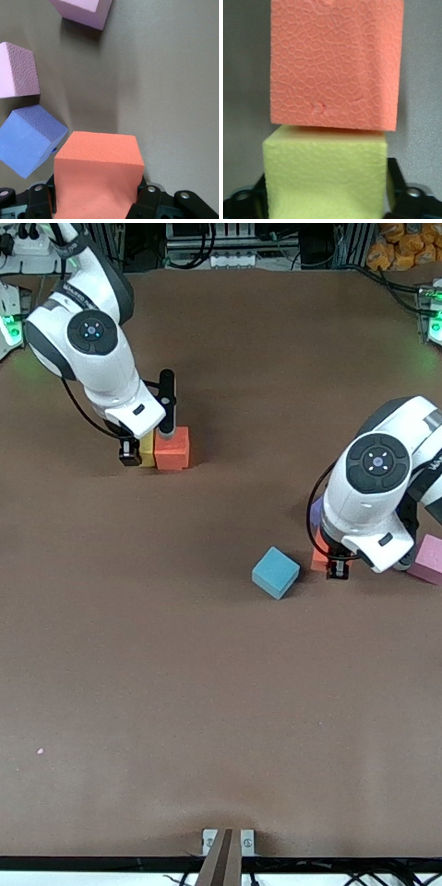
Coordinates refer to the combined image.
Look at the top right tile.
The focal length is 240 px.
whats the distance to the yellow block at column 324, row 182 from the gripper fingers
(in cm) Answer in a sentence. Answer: From the end effector fingertips to the yellow block at column 324, row 182 it is 5.2 cm.
